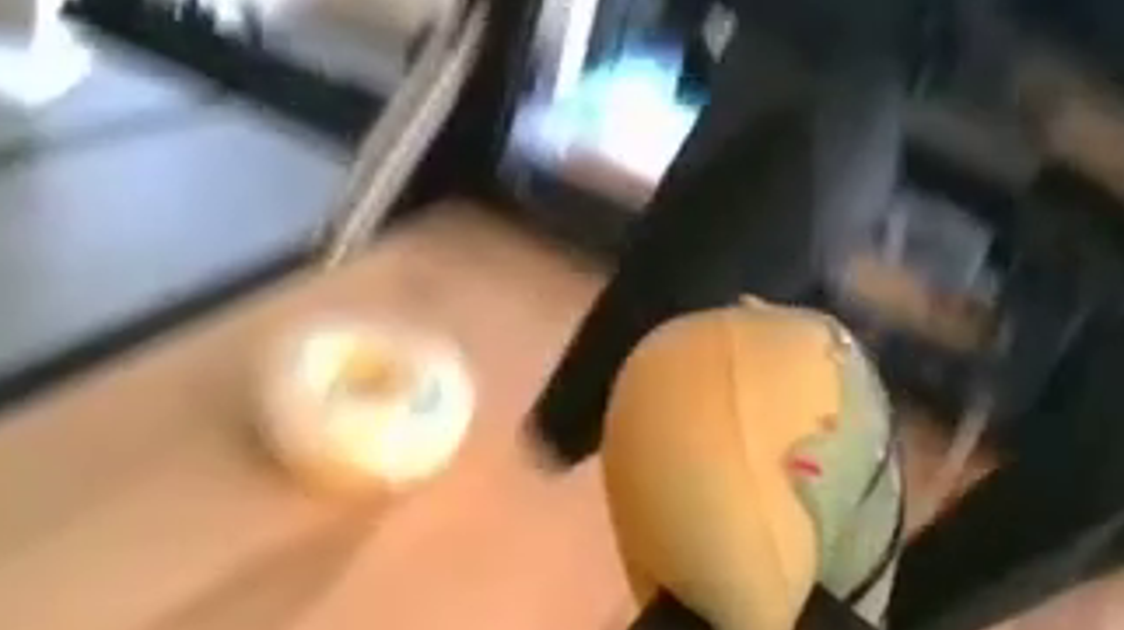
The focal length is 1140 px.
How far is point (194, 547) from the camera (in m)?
0.352
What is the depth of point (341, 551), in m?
0.370
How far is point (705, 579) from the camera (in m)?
0.093
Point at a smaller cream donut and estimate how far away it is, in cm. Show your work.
Location: (365, 397)
Endpoints: (253, 407), (470, 407)
Apparent span = 470 - 253 = 217 px
Physical span ~ 7.6 cm
Depth = focal length * physical span / apparent span = 1140 * 7.6 / 217 = 39.9 cm
